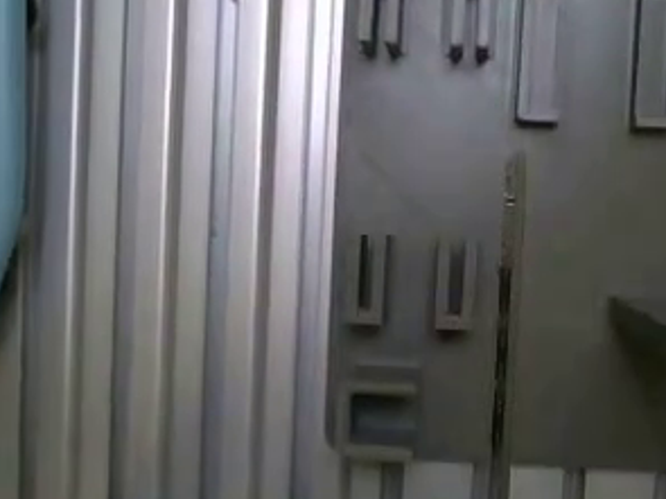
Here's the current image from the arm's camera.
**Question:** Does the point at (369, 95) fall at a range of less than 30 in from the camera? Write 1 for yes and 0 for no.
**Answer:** 1

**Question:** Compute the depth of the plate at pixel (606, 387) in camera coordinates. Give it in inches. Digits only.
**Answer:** 14.2

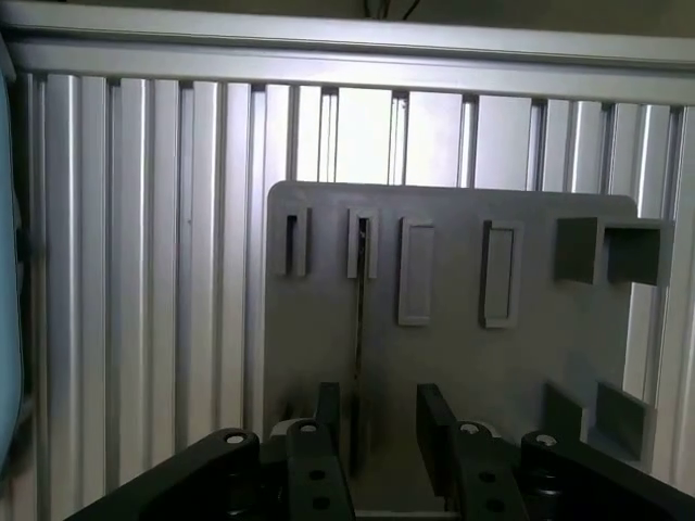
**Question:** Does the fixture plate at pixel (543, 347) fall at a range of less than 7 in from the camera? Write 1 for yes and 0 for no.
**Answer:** 0

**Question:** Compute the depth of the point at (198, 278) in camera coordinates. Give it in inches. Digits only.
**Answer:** 9.6

